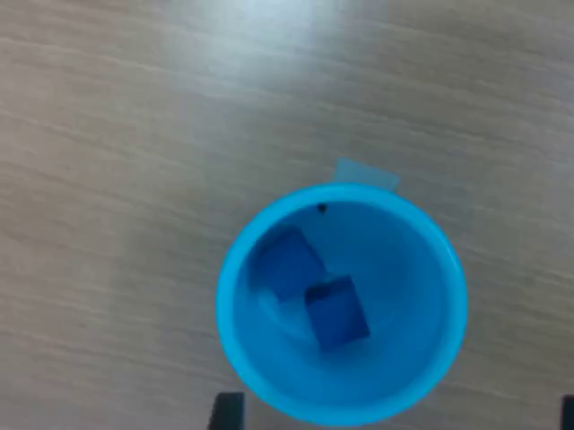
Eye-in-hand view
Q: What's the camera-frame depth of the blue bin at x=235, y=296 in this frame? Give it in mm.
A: 223 mm.
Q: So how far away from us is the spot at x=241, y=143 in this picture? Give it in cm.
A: 28.4 cm.
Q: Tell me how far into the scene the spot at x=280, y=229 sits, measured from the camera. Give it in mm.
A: 273 mm.
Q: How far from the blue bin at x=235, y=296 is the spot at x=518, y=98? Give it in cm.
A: 17.3 cm.
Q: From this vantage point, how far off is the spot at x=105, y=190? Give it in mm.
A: 290 mm.
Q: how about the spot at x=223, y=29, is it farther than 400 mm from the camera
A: No.
